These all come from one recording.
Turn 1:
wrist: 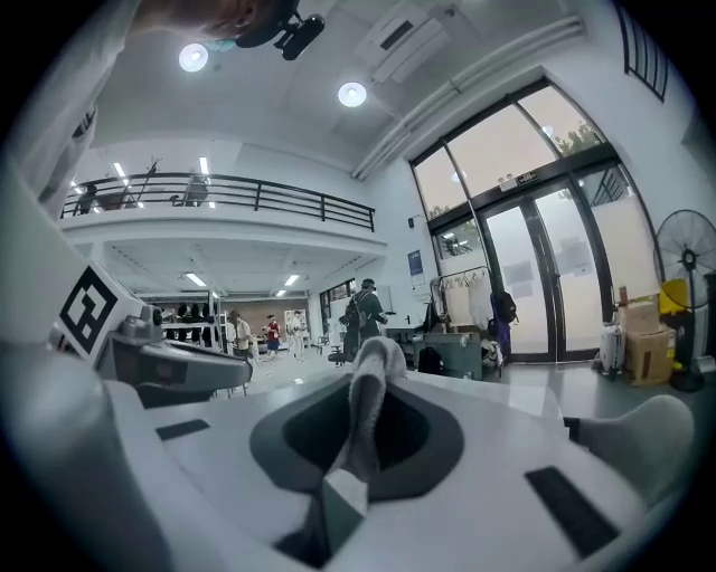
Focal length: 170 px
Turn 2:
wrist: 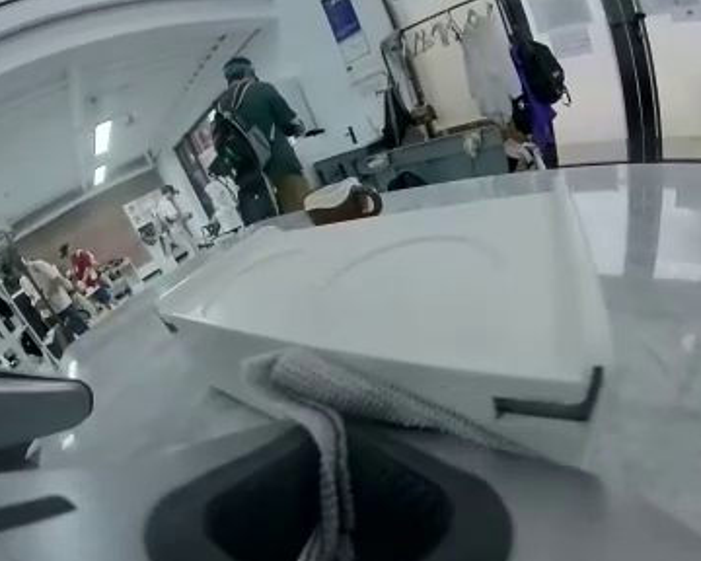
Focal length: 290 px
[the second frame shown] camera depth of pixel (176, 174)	5.0 m
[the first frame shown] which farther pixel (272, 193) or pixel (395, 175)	Pixel (395, 175)
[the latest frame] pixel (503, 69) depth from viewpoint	1.6 m
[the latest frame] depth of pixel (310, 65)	2.5 m
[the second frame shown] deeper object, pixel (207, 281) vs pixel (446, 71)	Pixel (446, 71)
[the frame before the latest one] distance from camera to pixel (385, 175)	3.7 m
